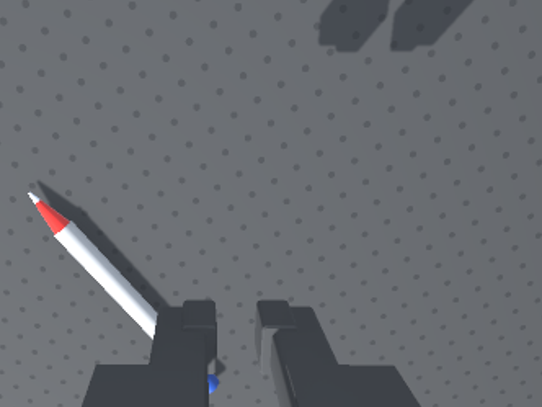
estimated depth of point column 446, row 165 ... 23.0 cm.
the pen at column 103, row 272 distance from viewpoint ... 21.0 cm.
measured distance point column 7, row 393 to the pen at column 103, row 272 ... 9.9 cm.
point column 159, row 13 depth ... 19.1 cm.
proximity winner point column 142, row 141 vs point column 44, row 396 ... Point column 142, row 141.
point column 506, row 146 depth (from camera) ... 23.2 cm.
